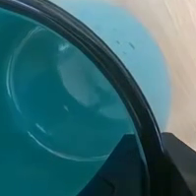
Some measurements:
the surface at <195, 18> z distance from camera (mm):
190
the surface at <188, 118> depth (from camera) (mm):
202
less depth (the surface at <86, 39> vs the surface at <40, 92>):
surface at <86, 39>
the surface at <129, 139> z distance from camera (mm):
100
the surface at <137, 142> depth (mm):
97
